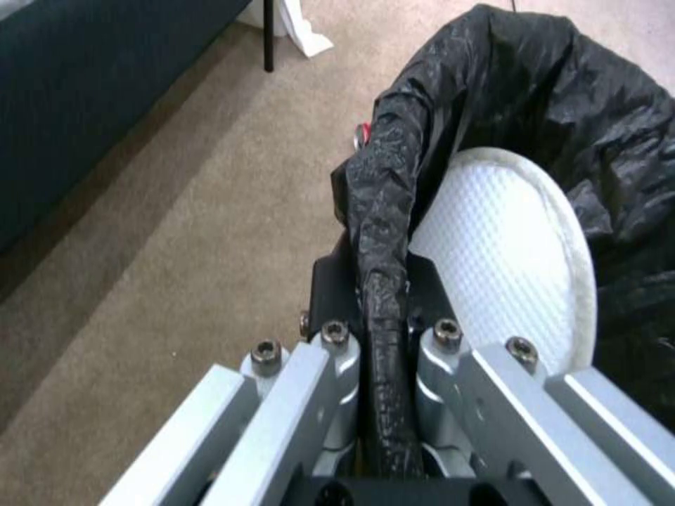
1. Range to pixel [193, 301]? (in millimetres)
about 562 millimetres
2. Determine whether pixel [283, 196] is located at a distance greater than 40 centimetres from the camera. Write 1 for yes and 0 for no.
1
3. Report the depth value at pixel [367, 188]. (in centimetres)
about 11.6 centimetres
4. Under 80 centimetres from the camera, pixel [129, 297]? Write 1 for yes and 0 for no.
1
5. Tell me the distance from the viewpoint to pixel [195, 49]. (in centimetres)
about 55.5 centimetres
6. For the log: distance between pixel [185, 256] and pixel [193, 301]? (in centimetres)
about 7.1 centimetres
